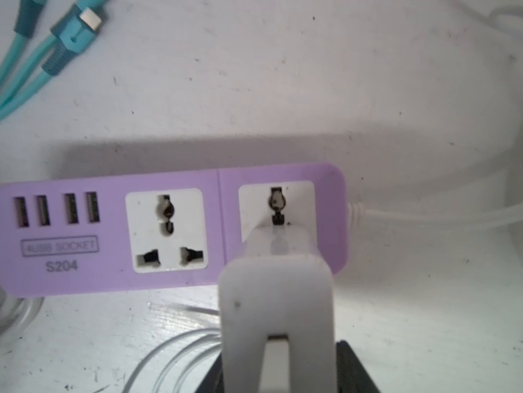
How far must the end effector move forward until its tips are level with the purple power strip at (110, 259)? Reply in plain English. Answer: Along where the gripper points, the separation between its tips and the purple power strip at (110, 259) is 2.8 centimeters.
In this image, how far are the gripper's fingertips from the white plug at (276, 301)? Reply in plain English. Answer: The straight-line distance between the gripper tips and the white plug at (276, 301) is 4.6 centimeters.
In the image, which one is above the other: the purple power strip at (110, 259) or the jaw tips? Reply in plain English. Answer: The purple power strip at (110, 259) appears above the jaw tips in the image.
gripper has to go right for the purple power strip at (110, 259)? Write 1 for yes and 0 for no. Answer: 0
